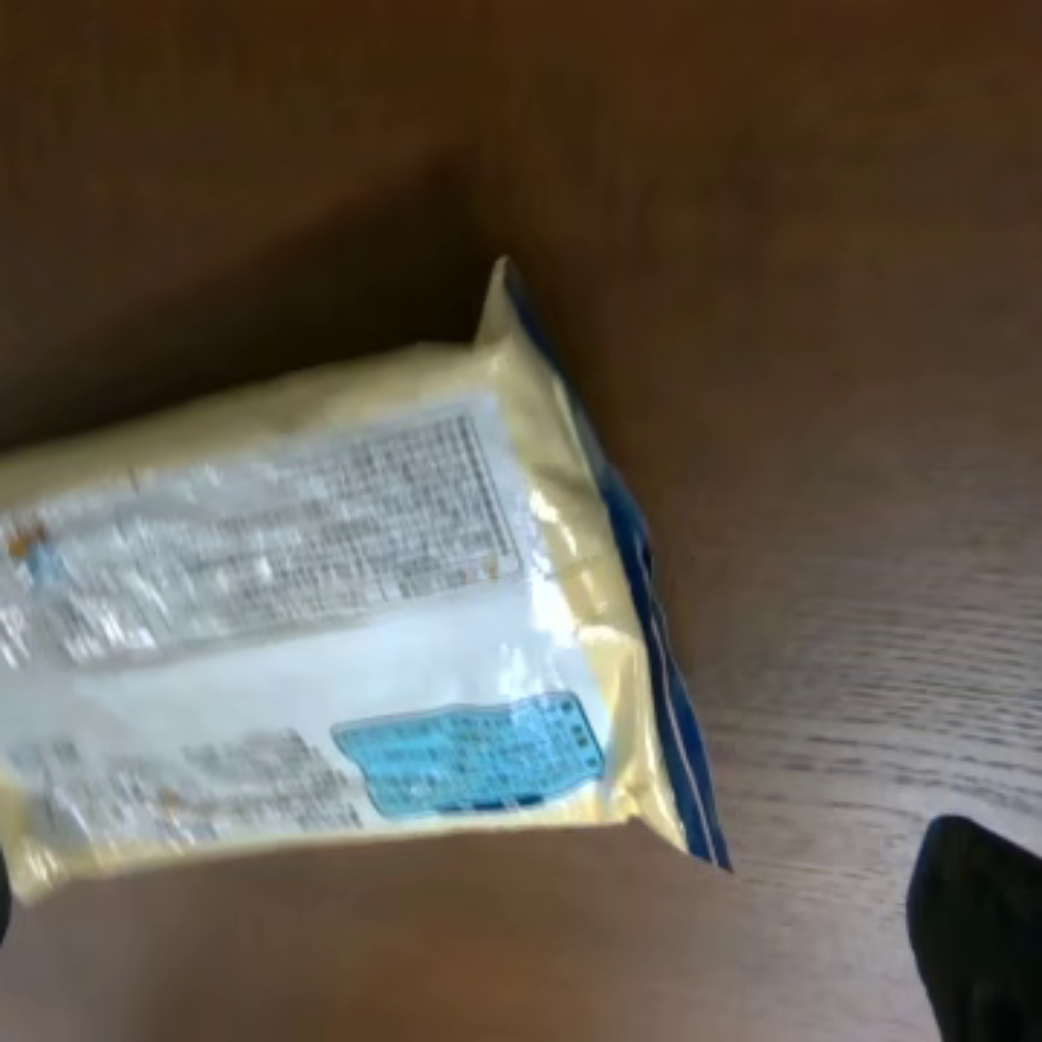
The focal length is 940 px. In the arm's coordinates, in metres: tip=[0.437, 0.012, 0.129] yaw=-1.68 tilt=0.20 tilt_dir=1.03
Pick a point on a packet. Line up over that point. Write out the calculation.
Packet: at (261, 623)
Going straight down, the gripper lands at: (551, 519)
Offset right in the picture ≈ -0.064 m
Offset up in the picture ≈ -0.030 m
Picture right, in the arm's axes = (cos(yaw), sin(yaw)) = (cos(-1.68), sin(-1.68)) = (-0.109, -0.994)
Picture up, in the arm's axes = (-sin(yaw), cos(yaw)) = (0.994, -0.109)
Move = offset right * picture right + offset up * picture up = -0.064 * (-0.109, -0.994) + (-0.030) * (0.994, -0.109) = (-0.023, 0.067) m
Goal = tip + move = (0.437, 0.012) + (-0.023, 0.067) = (0.414, 0.079) m
Distance to move = sqrt((-0.023)^2 + 0.067^2) = 0.071 m
Already lined up (within 0.02 m)? 0.071 >= 0.02, so no
